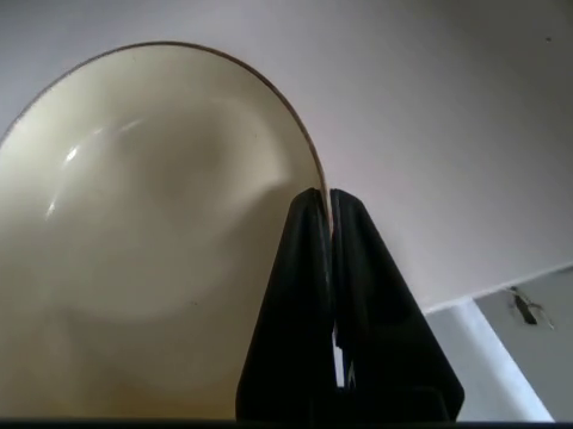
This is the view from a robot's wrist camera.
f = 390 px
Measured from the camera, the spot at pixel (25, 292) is 163mm away.
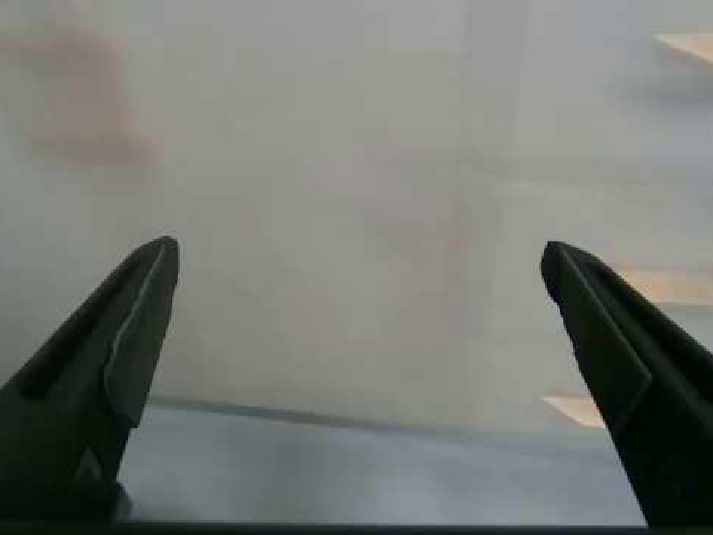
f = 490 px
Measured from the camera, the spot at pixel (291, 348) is 706mm away.
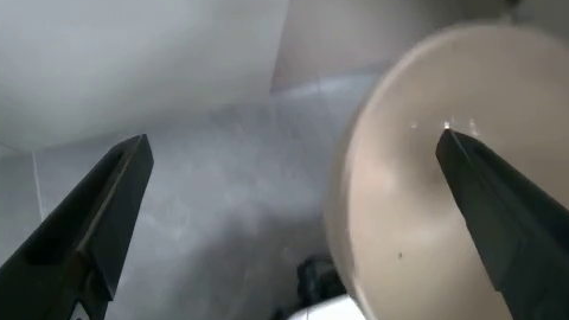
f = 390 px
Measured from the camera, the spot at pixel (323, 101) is 751mm away.
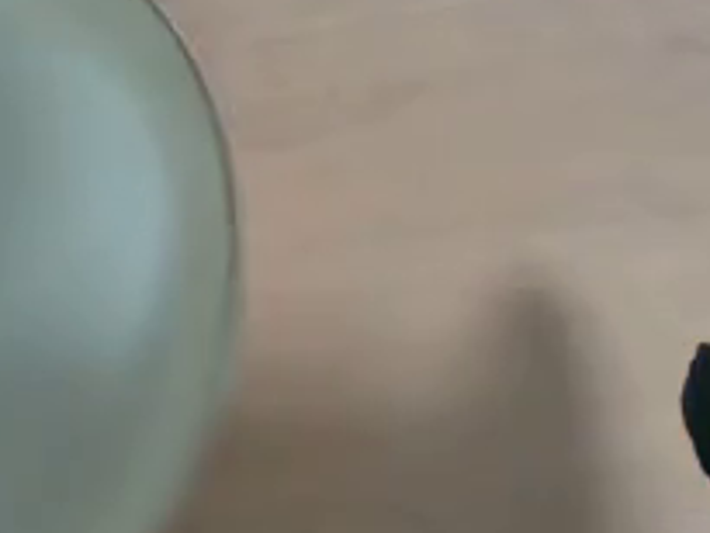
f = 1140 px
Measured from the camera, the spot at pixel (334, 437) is 154mm away.
